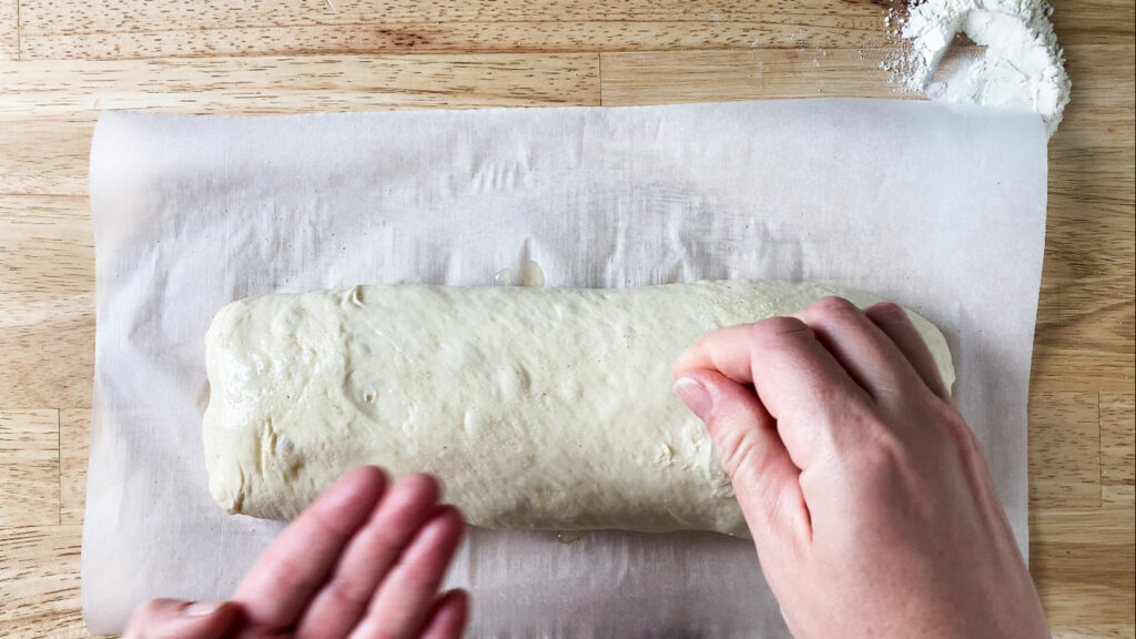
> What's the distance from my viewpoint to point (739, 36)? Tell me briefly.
Point (739, 36) sits about 43 cm away.
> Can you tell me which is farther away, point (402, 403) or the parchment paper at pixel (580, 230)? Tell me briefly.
The parchment paper at pixel (580, 230) is the more distant one.
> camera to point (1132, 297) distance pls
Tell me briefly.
It's about 43 cm away.
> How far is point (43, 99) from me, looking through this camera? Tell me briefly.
The camera is 42 cm from point (43, 99).
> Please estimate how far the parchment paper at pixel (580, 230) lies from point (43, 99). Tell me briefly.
About 24 cm.
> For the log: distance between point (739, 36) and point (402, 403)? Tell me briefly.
That's roughly 22 cm.
